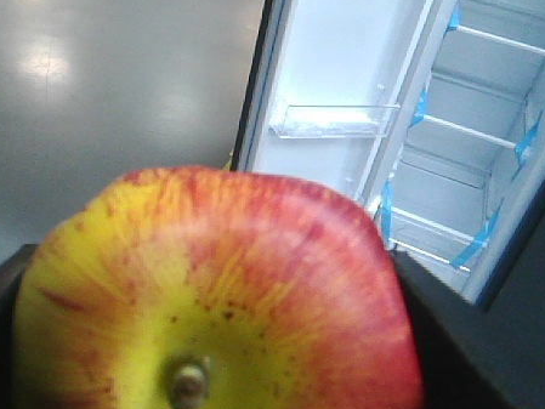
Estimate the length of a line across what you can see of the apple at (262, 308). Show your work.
Physical size ≈ 5.9 cm
Edge pixels: (16, 308), (404, 308)
Apparent size = 404 - 16 = 388 px
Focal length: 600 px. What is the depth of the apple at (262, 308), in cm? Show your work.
Depth = focal length * physical size / apparent size = 600 * 5.9 / 388 = 9.1 cm
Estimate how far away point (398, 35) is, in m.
1.29
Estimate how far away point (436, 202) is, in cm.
187.9
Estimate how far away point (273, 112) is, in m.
1.30
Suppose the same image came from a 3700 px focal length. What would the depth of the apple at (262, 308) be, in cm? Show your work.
Depth = focal length * physical size / apparent size = 3700 * 5.9 / 388 = 56.3 cm
